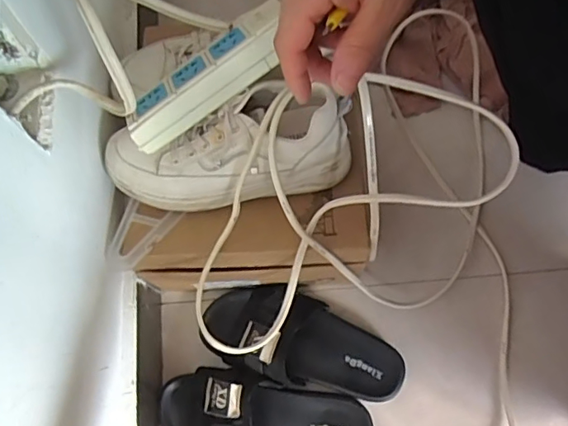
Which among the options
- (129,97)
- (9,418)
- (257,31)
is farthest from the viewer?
(257,31)

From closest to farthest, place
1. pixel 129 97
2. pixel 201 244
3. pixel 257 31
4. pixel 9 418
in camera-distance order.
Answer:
1. pixel 9 418
2. pixel 129 97
3. pixel 257 31
4. pixel 201 244

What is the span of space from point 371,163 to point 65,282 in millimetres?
285

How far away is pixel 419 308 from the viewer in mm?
646

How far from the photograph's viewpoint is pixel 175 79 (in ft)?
1.551

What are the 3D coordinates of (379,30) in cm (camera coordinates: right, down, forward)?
(5.5, -10.6, 30.3)

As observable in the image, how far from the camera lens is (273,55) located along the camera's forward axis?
0.458 m

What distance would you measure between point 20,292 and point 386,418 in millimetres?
438

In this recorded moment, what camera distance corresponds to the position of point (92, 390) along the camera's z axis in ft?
1.530

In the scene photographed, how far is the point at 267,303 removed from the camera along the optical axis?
0.612m

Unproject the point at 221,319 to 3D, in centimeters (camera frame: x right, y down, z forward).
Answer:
(-7.7, 13.2, 63.4)

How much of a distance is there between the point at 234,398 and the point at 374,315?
20.2 centimetres

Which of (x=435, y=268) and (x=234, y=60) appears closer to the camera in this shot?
(x=234, y=60)

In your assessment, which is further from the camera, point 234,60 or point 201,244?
point 201,244

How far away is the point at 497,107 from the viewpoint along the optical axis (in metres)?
0.714

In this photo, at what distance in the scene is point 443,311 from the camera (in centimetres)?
65.0

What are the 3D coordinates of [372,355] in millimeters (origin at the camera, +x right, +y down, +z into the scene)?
(107, 172, 624)

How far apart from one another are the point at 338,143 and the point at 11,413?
34.0 centimetres

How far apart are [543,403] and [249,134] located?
47.9cm

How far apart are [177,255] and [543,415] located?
0.469m

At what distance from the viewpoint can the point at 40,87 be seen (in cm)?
41.5

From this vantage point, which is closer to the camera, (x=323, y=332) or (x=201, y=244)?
(x=201, y=244)

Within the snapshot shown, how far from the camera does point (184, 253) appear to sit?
528 millimetres
